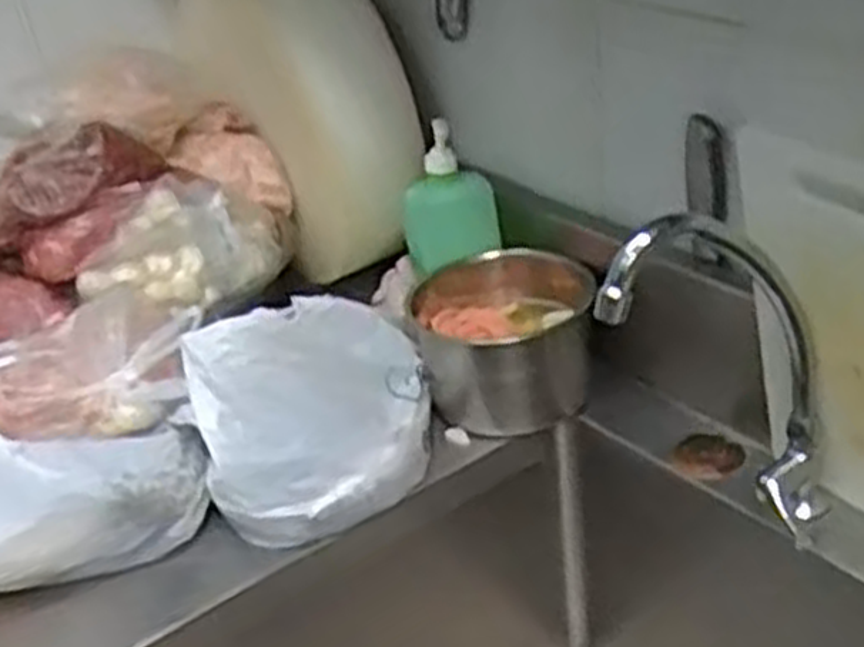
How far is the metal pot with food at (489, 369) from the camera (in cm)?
106.7
